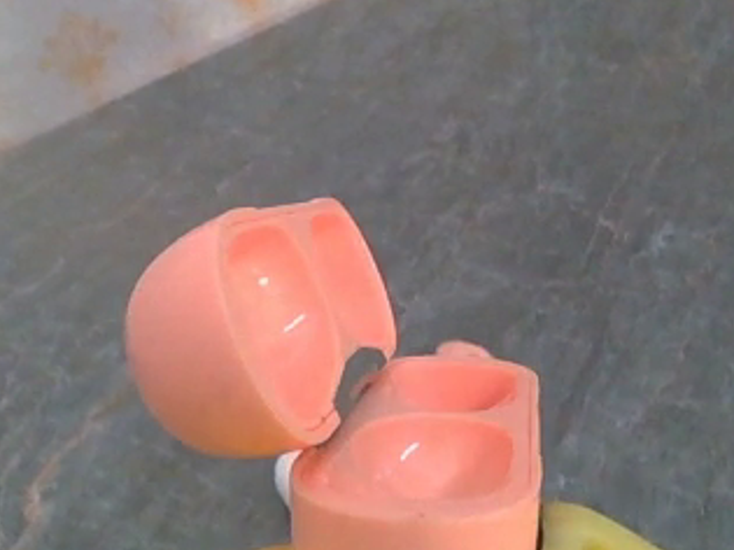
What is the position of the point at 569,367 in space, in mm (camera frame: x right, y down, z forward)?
(87, 39, 393)

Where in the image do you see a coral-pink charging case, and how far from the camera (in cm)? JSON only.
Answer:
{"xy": [411, 457], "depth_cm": 8.2}

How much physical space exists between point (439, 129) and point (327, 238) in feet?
1.473

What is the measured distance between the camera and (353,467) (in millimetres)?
80

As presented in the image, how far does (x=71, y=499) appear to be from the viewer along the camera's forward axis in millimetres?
371

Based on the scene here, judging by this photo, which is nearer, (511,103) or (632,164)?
(632,164)

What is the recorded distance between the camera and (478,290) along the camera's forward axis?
43.8 cm

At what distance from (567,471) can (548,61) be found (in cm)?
33.7

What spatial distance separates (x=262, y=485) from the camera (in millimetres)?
365

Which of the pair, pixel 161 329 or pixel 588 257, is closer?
pixel 161 329

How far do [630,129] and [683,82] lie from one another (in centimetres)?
6.6

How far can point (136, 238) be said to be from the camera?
50.3cm

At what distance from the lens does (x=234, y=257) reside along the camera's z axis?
7.9 centimetres

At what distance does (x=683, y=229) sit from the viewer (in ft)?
1.489

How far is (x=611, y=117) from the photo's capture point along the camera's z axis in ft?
1.776

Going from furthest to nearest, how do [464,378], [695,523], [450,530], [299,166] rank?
1. [299,166]
2. [695,523]
3. [464,378]
4. [450,530]

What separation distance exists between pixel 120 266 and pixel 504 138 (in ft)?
0.756

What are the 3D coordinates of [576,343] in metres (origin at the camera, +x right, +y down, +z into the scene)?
(0.093, 0.030, 0.404)
